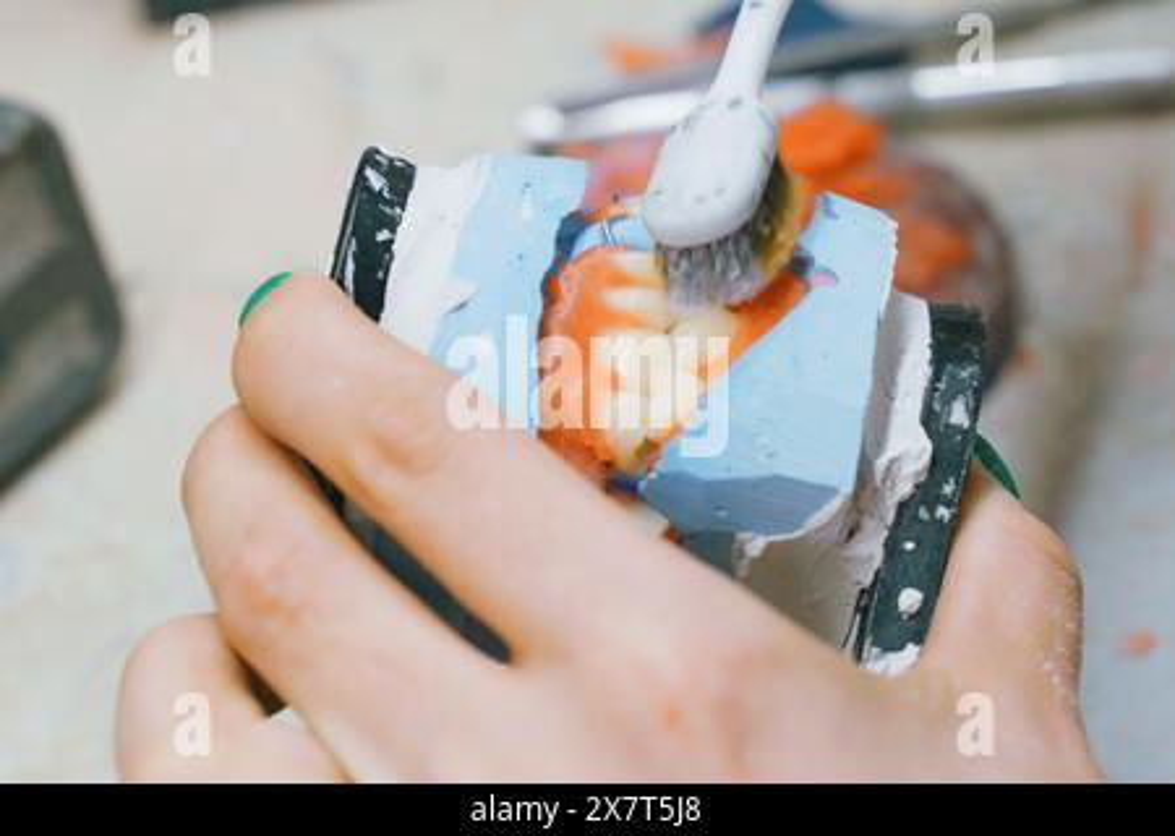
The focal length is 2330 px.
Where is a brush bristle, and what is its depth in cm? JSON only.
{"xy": [740, 252], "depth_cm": 28.6}
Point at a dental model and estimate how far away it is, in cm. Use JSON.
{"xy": [693, 390], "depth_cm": 28.3}
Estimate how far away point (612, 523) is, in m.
0.26
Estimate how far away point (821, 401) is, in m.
0.28
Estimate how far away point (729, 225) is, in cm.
28.0
